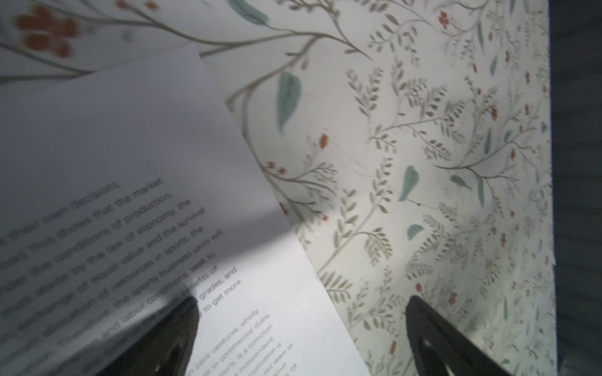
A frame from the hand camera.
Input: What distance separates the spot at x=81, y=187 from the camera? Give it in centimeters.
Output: 7.8
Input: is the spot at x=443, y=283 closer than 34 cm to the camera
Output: yes
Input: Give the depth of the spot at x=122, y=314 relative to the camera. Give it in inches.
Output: 3.3
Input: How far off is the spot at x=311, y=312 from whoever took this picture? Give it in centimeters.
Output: 13.0
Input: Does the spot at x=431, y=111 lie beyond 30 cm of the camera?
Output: no
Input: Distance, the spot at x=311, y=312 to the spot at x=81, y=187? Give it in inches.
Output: 4.9
